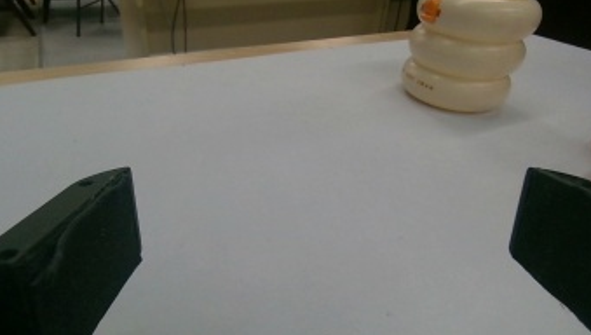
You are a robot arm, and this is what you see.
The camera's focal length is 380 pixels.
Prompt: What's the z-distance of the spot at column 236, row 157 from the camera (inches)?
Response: About 10.4 in

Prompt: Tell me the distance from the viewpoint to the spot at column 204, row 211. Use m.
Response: About 0.215 m

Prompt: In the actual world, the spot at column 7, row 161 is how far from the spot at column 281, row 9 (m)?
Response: About 1.513 m

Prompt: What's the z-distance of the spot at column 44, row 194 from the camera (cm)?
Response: About 21.4 cm

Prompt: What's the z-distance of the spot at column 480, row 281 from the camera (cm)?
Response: About 18.9 cm

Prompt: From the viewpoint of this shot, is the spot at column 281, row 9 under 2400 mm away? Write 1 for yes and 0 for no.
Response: 1

